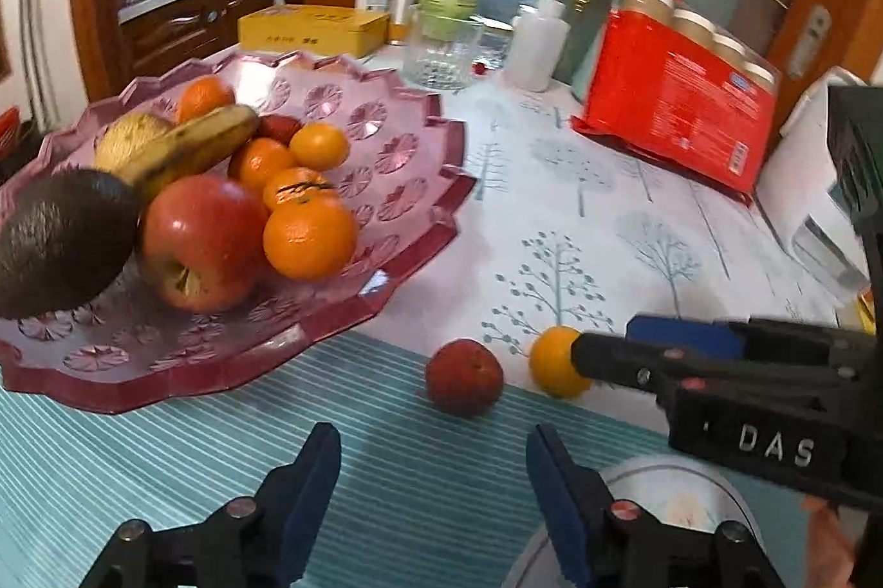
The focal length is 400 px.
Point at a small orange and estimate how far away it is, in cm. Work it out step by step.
Pixel: (553, 361)
Edge pixels: (548, 328), (568, 400)
Apparent size = √((568 - 548)² + (400 - 328)²) = 75 px
True size ≈ 3.6 cm
Distance = focal length × true size / apparent size = 400 × 3.6 / 75 = 19.2 cm
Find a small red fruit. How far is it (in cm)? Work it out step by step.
Pixel: (464, 377)
Edge pixels: (435, 407), (491, 352)
Apparent size = √((491 - 435)² + (407 - 352)²) = 78 px
True size ≈ 3.4 cm
Distance = focal length × true size / apparent size = 400 × 3.4 / 78 = 17.4 cm
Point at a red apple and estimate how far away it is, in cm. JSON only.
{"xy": [203, 244], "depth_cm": 13.7}
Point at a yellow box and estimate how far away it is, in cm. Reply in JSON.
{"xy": [312, 29], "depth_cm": 36.5}
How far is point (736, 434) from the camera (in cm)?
7.0
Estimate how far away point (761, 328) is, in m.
0.125
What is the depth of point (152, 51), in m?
0.777
